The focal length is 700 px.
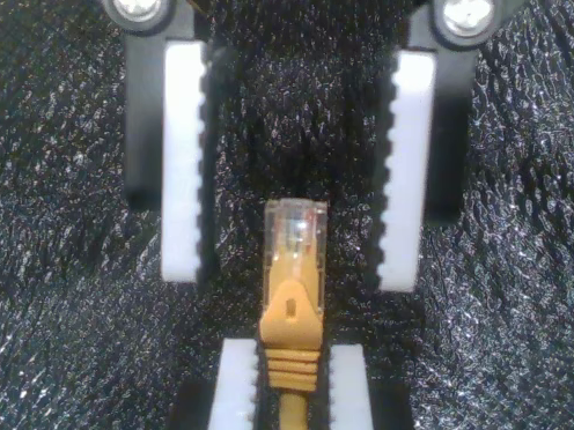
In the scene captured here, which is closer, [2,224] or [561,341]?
[561,341]

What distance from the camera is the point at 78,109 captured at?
42.2cm

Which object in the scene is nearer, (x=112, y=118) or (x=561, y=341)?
(x=561, y=341)

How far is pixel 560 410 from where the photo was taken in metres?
0.373

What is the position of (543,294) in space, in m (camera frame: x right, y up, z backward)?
(0.139, -0.043, -0.382)

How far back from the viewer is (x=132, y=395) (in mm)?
396

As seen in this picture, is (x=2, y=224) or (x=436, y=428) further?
(x=2, y=224)

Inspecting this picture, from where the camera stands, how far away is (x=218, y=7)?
419mm

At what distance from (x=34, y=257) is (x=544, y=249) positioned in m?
0.289

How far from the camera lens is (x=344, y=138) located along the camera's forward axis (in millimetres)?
402

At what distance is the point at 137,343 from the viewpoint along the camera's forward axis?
0.400 m

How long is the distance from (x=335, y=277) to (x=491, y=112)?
128mm

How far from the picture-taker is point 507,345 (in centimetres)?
38.1

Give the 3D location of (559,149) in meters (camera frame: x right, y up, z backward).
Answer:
(0.151, 0.036, -0.391)

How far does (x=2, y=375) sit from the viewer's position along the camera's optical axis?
0.406 m

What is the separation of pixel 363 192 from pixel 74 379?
0.635 feet

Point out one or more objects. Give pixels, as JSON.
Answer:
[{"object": "cable", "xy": [292, 277]}, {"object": "clear plug", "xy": [295, 229]}]

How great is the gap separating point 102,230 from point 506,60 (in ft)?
0.822
